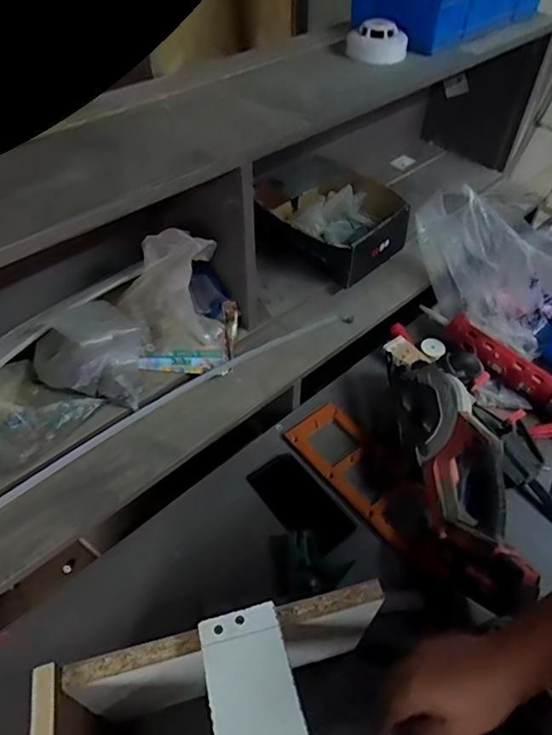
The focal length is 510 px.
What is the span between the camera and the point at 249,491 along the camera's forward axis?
2.642ft

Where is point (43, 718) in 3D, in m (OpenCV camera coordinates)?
(-0.185, 0.279, 0.406)

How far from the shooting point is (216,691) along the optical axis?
422mm

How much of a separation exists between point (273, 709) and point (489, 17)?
108.9 cm

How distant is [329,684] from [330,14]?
1.133 meters

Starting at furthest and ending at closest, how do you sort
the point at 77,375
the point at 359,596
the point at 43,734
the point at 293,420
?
the point at 293,420 → the point at 77,375 → the point at 359,596 → the point at 43,734

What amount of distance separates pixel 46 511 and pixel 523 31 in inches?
45.48

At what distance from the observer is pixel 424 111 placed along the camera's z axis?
128.5cm

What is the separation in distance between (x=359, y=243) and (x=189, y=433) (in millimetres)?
442

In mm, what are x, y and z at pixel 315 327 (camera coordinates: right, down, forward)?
(69, -69, 885)

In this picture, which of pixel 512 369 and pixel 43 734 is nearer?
pixel 43 734

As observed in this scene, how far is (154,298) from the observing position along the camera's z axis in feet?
2.479

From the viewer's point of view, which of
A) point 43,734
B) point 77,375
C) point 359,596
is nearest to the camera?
point 43,734

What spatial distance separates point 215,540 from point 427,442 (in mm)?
355

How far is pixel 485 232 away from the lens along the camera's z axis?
852 millimetres

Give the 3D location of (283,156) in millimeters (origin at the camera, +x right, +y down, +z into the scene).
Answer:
(14, -419, 1012)

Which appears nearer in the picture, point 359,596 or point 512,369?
point 359,596

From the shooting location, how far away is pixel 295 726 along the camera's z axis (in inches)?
16.10

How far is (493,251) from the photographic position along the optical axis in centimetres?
86.8

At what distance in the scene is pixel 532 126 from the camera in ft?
7.905

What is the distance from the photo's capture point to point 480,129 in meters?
1.205

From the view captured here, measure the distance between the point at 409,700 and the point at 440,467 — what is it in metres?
0.323

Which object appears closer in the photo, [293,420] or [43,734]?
[43,734]
